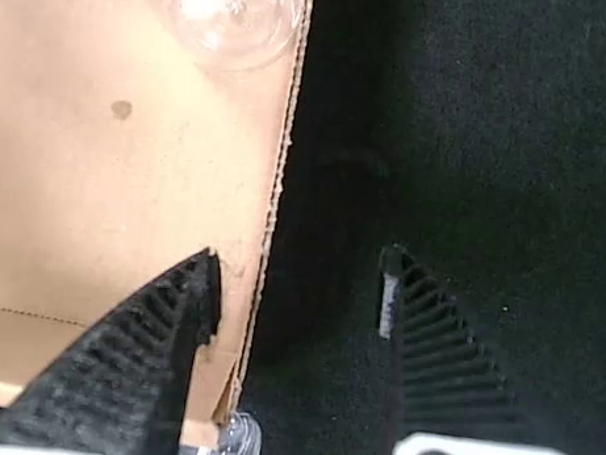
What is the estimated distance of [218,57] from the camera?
0.587 feet

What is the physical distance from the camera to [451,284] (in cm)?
18.2

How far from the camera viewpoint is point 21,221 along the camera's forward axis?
0.597 feet

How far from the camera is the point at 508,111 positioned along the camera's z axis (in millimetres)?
179

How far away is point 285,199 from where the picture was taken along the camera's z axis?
0.596 feet

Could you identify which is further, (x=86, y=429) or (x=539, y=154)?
(x=539, y=154)

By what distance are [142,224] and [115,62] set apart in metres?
0.051

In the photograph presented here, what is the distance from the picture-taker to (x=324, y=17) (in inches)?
7.06

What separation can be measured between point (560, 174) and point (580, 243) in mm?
21

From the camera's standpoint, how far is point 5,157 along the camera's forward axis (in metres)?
0.181

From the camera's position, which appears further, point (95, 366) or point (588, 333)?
point (588, 333)

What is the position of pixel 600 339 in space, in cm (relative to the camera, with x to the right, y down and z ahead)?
(8.6, 3.2, 18.2)

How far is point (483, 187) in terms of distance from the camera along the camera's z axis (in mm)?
180

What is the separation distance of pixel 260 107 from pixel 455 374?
0.107m

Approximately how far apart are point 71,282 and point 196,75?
7.5 centimetres

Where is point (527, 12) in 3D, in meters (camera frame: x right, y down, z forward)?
(0.066, -0.064, 0.178)

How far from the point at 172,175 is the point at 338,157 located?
51mm

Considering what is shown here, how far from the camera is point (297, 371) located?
184 millimetres

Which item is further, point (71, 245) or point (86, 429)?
point (71, 245)

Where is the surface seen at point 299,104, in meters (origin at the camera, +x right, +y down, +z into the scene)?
(-0.001, -0.037, 0.180)

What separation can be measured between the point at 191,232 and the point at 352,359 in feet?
0.204
